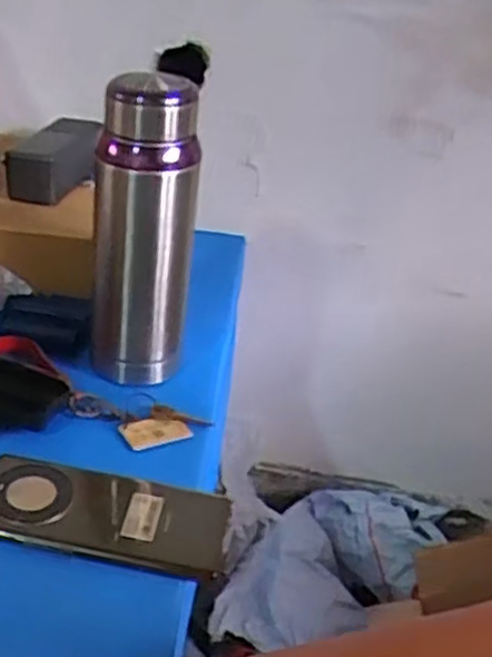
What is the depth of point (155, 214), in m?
0.585
